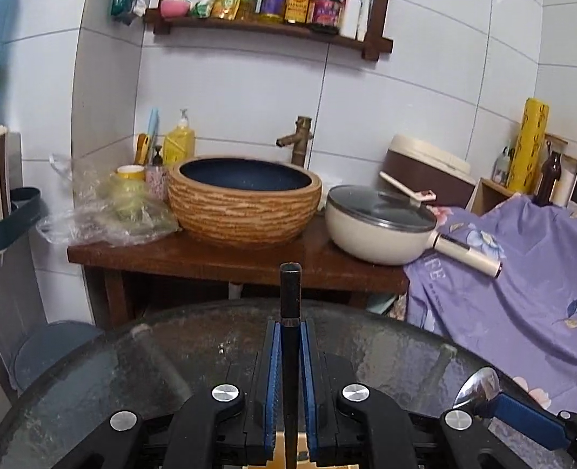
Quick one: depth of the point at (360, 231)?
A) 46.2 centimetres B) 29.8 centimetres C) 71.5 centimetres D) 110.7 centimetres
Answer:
C
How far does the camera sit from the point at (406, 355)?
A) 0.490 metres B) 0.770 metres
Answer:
A
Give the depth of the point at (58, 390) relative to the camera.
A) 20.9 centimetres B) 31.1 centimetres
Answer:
B
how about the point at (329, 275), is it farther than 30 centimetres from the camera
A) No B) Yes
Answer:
B
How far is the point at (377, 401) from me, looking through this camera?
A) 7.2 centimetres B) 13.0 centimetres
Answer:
A
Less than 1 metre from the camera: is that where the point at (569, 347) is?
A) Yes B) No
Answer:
A
